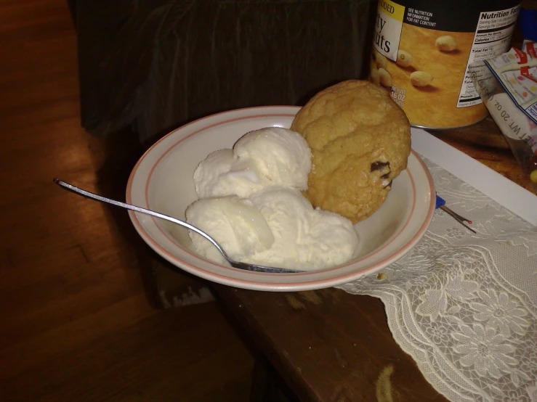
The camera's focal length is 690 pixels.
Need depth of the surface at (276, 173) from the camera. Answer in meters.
about 0.426 m
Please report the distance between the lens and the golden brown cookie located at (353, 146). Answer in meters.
about 0.425 m
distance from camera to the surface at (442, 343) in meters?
about 0.374 m
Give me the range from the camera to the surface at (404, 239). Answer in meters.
about 0.386 m
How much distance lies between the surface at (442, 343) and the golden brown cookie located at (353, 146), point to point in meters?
about 0.129 m
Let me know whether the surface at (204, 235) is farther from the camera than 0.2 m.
yes
